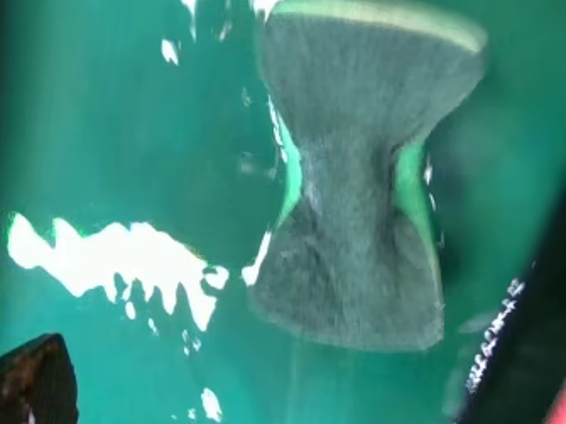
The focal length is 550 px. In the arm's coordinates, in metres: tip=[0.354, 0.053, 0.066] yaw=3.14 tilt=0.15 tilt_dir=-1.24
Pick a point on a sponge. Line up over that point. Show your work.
Sponge: at (359, 184)
Going straight down, the gripper lands at: (356, 248)
Gap right in the image ≈ 0.001 m
Gap up in the image ≈ 0.017 m
Image right, in the arm's axes = (cos(yaw), sin(yaw)) = (cos(3.14), sin(3.14)) = (-1.000, 0.002)
Image up, in the arm's axes = (-sin(yaw), cos(yaw)) = (-0.002, -1.000)
Move = gap right × image right + gap up × image up = 0.001 × (-1.000, 0.002) + 0.017 × (-0.002, -1.000) = (-0.001, -0.017) m
Target = tip + move = (0.354, 0.053) + (-0.001, -0.017) = (0.353, 0.036) m
Distance to move = √((-0.001)² + (-0.017)²) = 0.017 m
Lined up already (within 0.02 m)? 0.017 < 0.02, so yes
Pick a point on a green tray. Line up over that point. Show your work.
Green tray: at (114, 117)
Going straight down, the gripper lands at: (356, 248)
Gap right in the image ≈ -0.073 m
Gap up in the image ≈ 0.026 m
Image right, in the arm's axes = (cos(yaw), sin(yaw)) = (cos(3.14), sin(3.14)) = (-1.000, 0.002)
Image up, in the arm's axes = (-sin(yaw), cos(yaw)) = (-0.002, -1.000)
Move = gap right × image right + gap up × image up = -0.073 × (-1.000, 0.002) + 0.026 × (-0.002, -1.000) = (0.073, -0.026) m
Target = tip + move = (0.354, 0.053) + (0.073, -0.026) = (0.427, 0.027) m
Distance to move = √(0.073² + (-0.026)²) = 0.077 m
Lined up already (within 0.02 m)? 0.077 ≥ 0.02, so no
